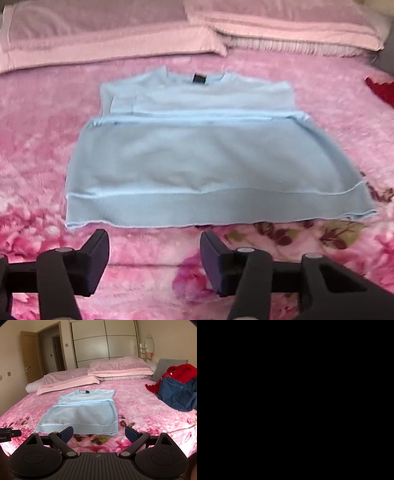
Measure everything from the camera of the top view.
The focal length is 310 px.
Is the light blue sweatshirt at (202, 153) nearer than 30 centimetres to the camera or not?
no
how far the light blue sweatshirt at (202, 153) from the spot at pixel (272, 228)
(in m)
Straight line: 0.17 metres.
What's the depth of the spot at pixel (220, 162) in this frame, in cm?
About 47 centimetres from the camera.
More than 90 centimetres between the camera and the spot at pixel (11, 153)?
no
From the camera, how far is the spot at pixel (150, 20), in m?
The spot at pixel (150, 20) sits about 0.88 metres away.
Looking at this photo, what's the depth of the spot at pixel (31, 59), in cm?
About 80 centimetres from the camera.
